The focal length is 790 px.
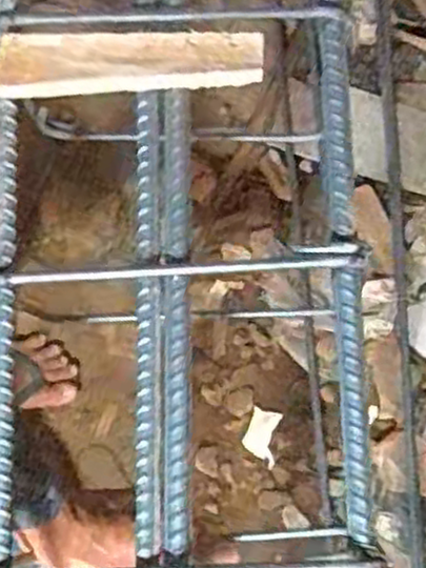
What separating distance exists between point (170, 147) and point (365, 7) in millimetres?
1136

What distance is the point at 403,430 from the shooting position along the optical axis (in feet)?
3.911

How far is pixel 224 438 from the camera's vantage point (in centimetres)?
120.3

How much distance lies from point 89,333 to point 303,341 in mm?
339

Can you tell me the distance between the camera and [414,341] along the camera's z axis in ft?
3.933

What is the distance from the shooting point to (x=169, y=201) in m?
0.430

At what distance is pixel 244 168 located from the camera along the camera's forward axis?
132.6 cm

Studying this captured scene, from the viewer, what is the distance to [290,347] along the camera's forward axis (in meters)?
1.253

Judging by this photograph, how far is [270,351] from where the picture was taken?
124.9 cm

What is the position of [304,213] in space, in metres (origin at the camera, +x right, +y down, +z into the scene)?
(0.152, -0.116, 1.314)

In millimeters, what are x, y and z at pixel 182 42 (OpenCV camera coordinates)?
(-16, -130, 438)

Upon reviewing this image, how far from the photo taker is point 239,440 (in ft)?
3.948

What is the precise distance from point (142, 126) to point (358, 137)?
994 millimetres

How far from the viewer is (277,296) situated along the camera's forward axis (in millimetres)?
1273

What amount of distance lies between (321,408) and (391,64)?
600 mm

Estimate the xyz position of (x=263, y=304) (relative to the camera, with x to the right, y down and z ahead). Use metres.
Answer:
(0.082, 0.035, 1.274)
